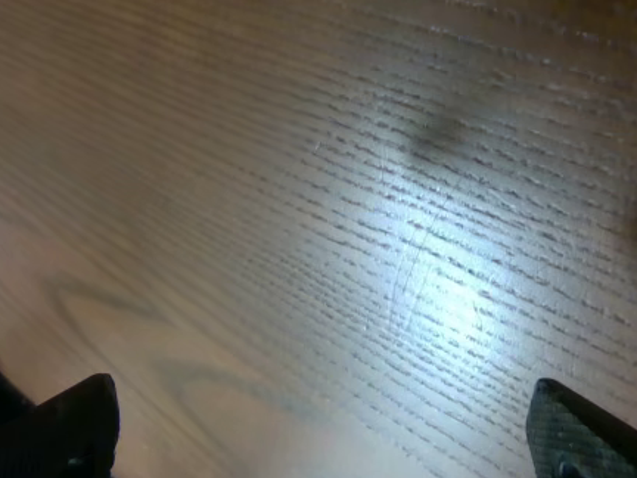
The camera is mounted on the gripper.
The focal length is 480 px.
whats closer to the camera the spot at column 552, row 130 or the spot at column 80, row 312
the spot at column 552, row 130
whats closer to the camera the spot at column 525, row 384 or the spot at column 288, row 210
the spot at column 525, row 384
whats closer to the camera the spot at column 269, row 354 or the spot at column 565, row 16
the spot at column 565, row 16
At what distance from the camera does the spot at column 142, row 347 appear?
about 9.7 in
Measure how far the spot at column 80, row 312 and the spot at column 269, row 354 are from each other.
about 5.4 in
